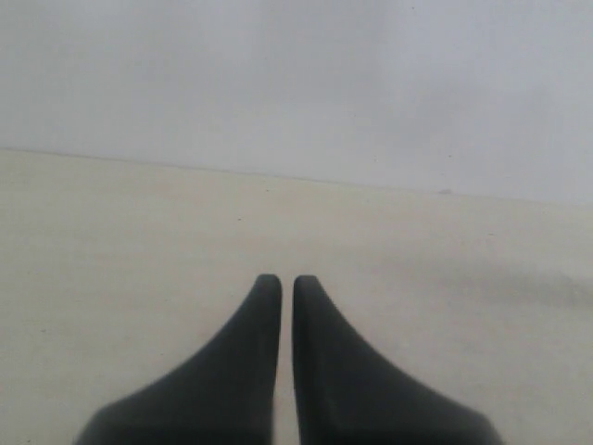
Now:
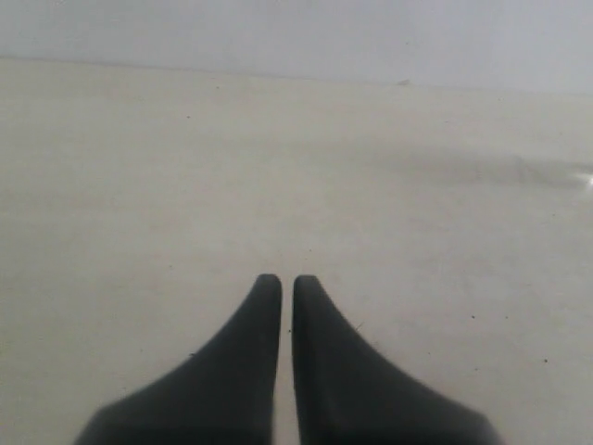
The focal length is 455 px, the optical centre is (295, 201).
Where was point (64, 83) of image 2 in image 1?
[135, 184]
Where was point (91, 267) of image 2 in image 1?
[146, 371]
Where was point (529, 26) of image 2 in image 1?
[575, 146]
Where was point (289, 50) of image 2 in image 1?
[339, 159]
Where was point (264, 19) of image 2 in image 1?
[318, 133]
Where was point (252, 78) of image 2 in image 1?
[303, 183]
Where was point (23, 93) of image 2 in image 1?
[99, 192]
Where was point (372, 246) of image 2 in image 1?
[421, 367]
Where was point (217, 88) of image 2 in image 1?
[270, 192]
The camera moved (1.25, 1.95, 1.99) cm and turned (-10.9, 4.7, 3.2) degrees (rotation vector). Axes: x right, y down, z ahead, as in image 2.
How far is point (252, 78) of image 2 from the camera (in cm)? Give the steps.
Match in image 1: (303, 183)
Lens distortion: small
With the camera's turn undone = (303, 183) rotated by (10.9, -4.7, -3.2) degrees = (262, 95)
Shift in y = 95 - 78 = 17 px
Pixels from centre = 95 - 201 = -106 px
Depth = (focal length · move down - pixels from centre · move ahead) / shift = (455 · 1.95 - (-106) · 1.99) / 17 = (887.25 - (-210.94)) / 17 = 1098.19 / 17 = 64.6 cm
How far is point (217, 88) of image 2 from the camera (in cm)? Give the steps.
Match in image 1: (270, 192)
Lens distortion: small
With the camera's turn undone = (270, 192) rotated by (10.9, -4.7, -3.2) degrees = (228, 106)
Shift in y = 106 - 88 = 18 px
Pixels from centre = 106 - 201 = -95 px
Depth = (focal length · move down - pixels from centre · move ahead) / shift = (455 · 1.95 - (-95) · 1.99) / 18 = (887.25 - (-189.05)) / 18 = 1076.3 / 18 = 59.8 cm
